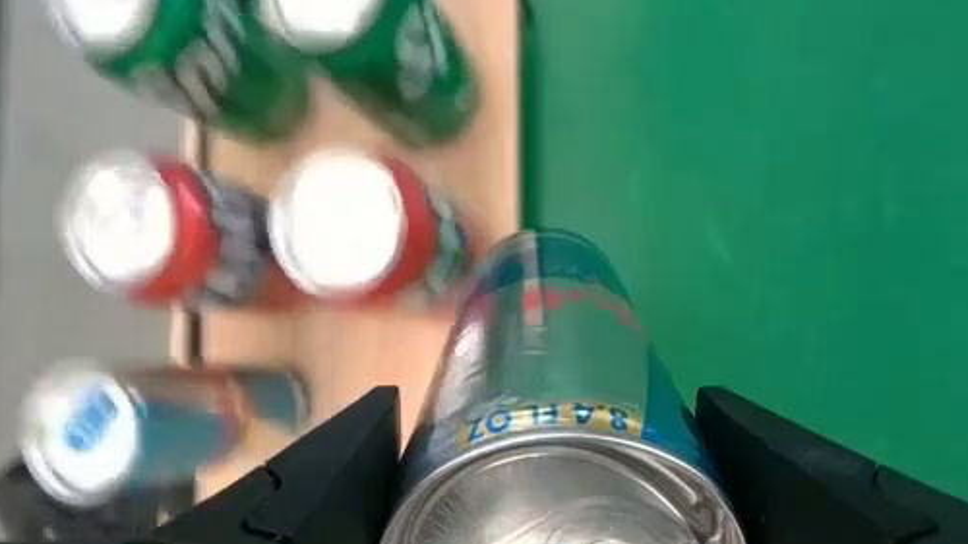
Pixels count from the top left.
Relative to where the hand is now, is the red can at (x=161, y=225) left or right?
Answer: I'm going with left.
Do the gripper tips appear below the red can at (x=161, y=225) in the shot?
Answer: Yes.
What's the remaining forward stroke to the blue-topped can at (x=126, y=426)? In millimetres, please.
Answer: Around 117 millimetres to go.
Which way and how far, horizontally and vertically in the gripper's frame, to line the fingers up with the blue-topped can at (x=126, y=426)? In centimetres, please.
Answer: Move the gripper 15.4 centimetres to the left and 7.2 centimetres down.
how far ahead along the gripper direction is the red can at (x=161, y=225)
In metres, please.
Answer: The red can at (x=161, y=225) is 0.155 metres ahead.
